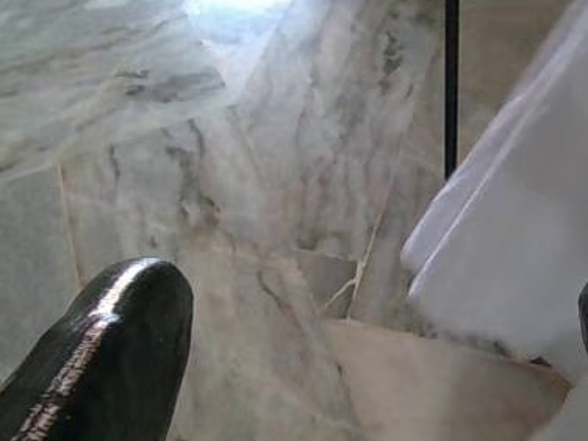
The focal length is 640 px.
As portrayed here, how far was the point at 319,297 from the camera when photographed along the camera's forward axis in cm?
90.9

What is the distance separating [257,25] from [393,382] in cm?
78.2

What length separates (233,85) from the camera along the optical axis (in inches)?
46.94

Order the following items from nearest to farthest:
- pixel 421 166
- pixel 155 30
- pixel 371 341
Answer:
pixel 371 341
pixel 421 166
pixel 155 30

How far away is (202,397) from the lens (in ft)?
2.743

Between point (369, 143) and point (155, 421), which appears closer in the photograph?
point (155, 421)

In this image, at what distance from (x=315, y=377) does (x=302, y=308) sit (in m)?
0.106

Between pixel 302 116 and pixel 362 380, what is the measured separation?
0.498 meters

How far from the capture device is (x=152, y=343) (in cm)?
8.3

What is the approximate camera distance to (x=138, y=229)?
1013 mm

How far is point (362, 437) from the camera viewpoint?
78.2 centimetres

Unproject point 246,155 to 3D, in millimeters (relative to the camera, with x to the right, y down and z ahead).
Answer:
(-76, -107, 1085)

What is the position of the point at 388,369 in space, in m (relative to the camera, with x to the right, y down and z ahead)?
(0.127, 0.199, 0.833)

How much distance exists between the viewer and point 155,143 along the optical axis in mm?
1122

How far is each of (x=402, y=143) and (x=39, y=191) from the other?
598mm

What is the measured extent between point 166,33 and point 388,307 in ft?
2.425

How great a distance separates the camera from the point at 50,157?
1.125 metres

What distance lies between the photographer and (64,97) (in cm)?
121.3

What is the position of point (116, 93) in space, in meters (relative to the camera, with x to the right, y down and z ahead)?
(-0.317, -0.229, 1.208)

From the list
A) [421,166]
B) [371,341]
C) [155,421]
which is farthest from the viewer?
[421,166]

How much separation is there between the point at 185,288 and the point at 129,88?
3.847 feet

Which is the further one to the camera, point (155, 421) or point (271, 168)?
point (271, 168)

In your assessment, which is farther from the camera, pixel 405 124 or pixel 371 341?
pixel 405 124
